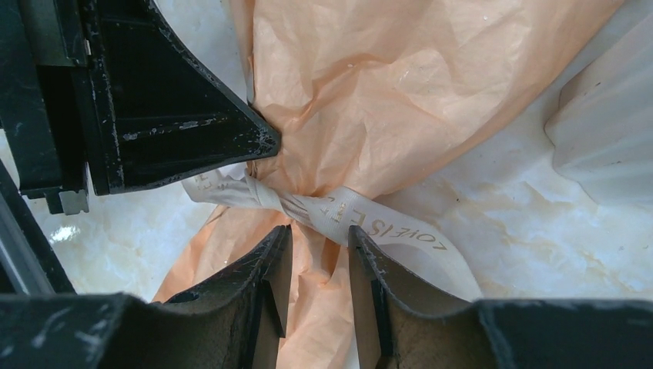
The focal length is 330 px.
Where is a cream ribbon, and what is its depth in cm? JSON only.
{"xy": [406, 237], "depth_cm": 15.8}
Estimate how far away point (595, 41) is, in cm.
18.4
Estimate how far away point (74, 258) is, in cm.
27.2
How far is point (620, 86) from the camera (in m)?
0.12
